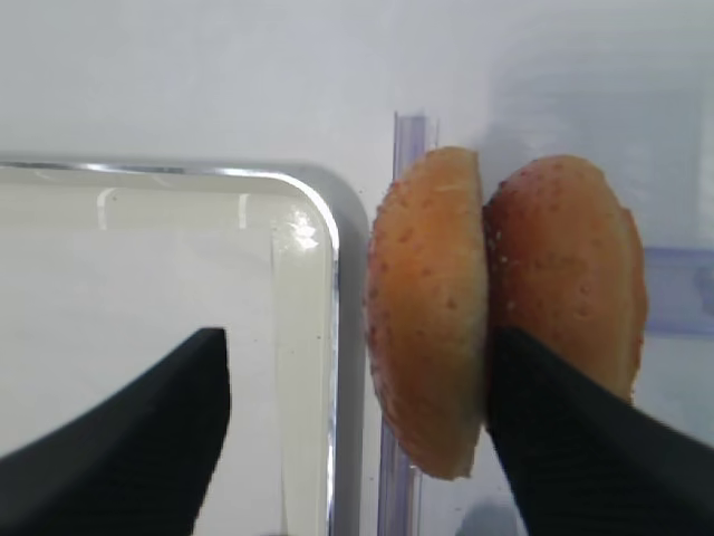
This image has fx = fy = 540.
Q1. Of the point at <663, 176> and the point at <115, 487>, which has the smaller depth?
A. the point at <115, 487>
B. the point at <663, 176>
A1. A.

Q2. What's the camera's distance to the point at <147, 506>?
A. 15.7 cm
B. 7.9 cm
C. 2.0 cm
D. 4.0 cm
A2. B.

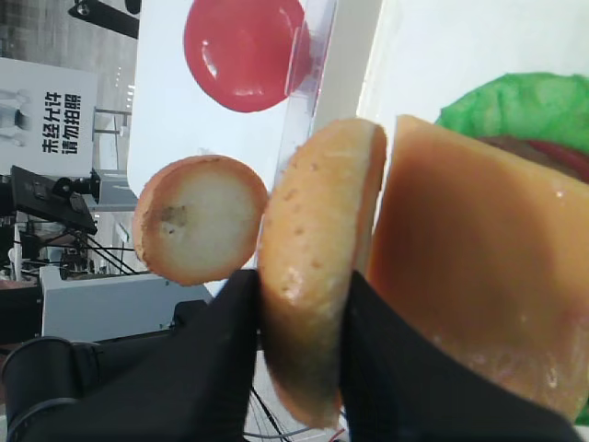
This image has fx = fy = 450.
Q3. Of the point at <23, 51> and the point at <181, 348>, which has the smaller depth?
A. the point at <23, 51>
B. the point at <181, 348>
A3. B.

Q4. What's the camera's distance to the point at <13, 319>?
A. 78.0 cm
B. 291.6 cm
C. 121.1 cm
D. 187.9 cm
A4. A.

